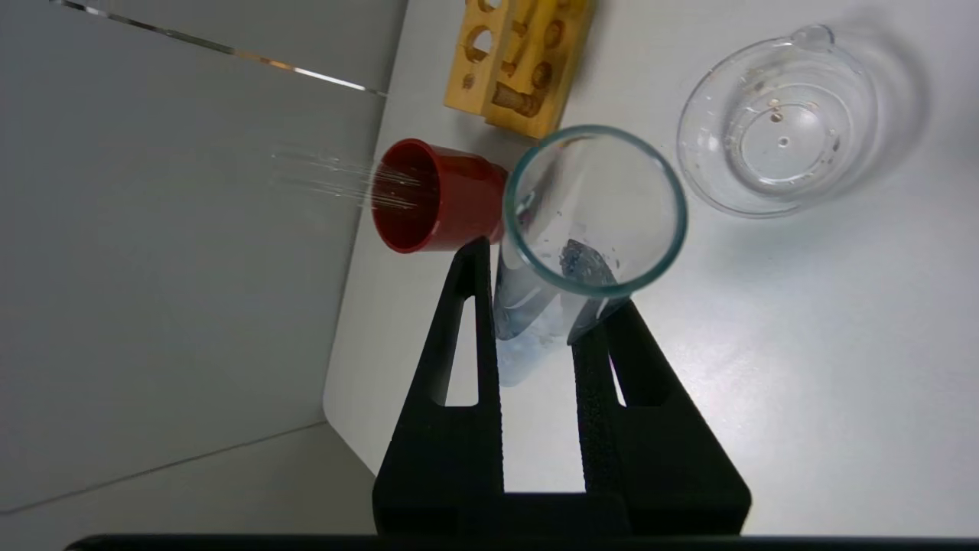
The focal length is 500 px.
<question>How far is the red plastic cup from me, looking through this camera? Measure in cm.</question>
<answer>40.4</answer>
